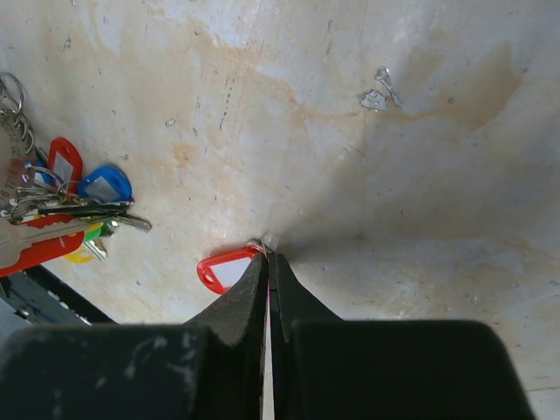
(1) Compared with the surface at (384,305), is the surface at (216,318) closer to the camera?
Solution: Yes.
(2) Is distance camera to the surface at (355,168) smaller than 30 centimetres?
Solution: Yes.
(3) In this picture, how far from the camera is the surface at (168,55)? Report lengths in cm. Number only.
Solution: 12.7
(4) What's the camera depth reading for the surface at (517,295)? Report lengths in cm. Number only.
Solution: 10.8
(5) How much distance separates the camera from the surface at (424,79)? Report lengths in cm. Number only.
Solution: 9.0
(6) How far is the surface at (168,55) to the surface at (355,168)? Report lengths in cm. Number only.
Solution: 8.1
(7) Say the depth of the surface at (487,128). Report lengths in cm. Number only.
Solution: 8.9
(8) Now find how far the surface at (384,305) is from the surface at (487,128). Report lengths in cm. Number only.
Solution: 7.8
